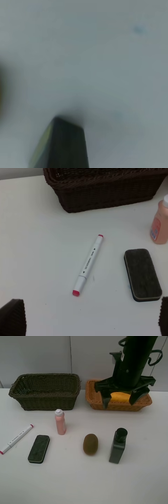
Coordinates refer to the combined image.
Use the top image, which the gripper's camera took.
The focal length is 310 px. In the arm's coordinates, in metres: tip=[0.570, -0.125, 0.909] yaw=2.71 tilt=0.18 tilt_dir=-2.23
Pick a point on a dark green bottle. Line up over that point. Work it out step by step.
Dark green bottle: pixel (60, 154)
Spot straight below the gripper: (54, 59)
Gap right in the image ≈ 0.001 m
Gap up in the image ≈ -0.055 m
Image right, in the arm's axes = (cos(yaw), sin(yaw)) = (cos(2.71), sin(2.71)) = (-0.908, 0.418)
Image up, in the arm's axes = (-sin(yaw), cos(yaw)) = (-0.418, -0.908)
Move = gap right × image right + gap up × image up = 0.001 × (-0.908, 0.418) + (-0.055) × (-0.418, -0.908) = (0.022, 0.050) m
Goal = tip + move = (0.570, -0.125) + (0.022, 0.050) = (0.592, -0.075) m
Length of the move = √(0.022² + 0.050²) = 0.055 m
Already lined up (within 0.02 m)? 0.055 ≥ 0.02, so no
